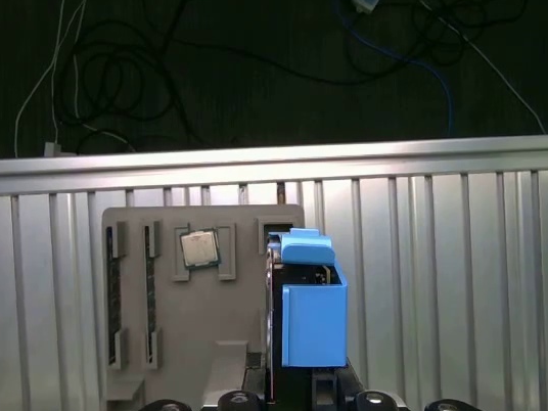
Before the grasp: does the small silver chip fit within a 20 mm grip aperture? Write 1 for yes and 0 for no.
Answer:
0
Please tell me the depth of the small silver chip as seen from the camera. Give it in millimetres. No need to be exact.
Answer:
~406 mm.
